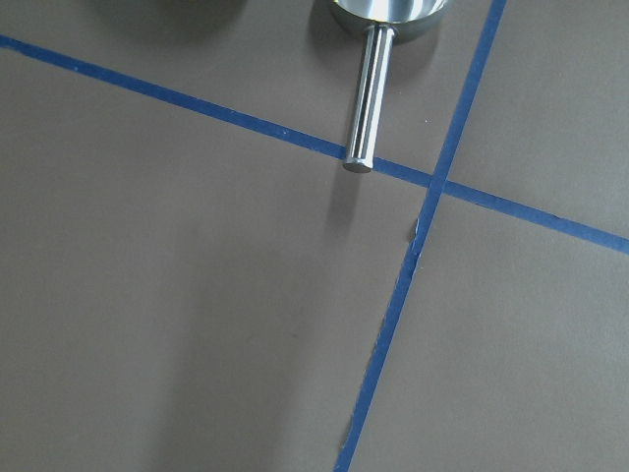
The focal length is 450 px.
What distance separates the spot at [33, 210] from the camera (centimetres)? The camera is 34.7 centimetres from the spot at [33, 210].
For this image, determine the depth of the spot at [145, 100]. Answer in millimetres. 346 millimetres from the camera.
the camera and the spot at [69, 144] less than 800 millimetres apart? yes
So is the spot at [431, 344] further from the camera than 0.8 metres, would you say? no
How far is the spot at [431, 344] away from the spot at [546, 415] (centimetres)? They're about 9.4 centimetres apart.
